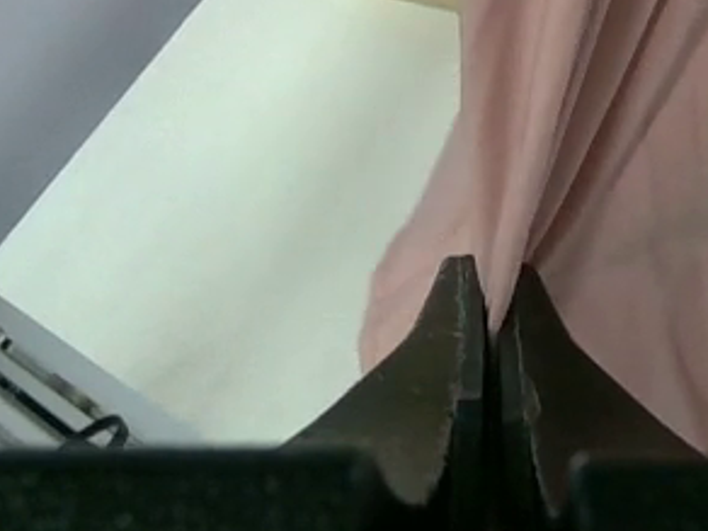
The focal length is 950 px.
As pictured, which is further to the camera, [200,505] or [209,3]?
[209,3]

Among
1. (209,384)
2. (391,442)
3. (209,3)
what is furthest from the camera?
(209,3)

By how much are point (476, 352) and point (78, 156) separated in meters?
0.578

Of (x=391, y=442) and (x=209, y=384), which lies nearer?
(x=391, y=442)

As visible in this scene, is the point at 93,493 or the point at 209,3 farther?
the point at 209,3

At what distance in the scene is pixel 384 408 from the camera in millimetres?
92

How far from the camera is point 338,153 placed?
1.854 feet

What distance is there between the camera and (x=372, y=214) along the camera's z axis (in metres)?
0.536

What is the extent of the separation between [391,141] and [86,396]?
22.4cm

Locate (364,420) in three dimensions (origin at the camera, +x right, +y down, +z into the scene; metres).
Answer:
(0.001, 0.014, 0.089)

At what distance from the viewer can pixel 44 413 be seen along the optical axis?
0.581 metres

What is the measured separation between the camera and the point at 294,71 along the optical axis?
60.8 centimetres

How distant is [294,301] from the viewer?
533 millimetres

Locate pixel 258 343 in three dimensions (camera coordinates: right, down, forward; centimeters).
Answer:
(-4.9, 4.0, 53.0)

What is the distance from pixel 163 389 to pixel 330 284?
0.105m

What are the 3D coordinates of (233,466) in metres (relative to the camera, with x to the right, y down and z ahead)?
(-0.004, 0.007, 0.037)

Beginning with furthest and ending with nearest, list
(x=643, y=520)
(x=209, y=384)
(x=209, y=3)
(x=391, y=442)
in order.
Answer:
1. (x=209, y=3)
2. (x=209, y=384)
3. (x=391, y=442)
4. (x=643, y=520)

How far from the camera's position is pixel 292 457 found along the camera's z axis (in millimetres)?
37

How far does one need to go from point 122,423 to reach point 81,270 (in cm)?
10.5

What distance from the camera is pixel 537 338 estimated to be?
10.9 cm

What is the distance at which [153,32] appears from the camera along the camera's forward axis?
71.1 centimetres

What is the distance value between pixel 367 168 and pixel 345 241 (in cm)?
4.7

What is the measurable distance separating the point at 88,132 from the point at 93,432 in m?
0.233
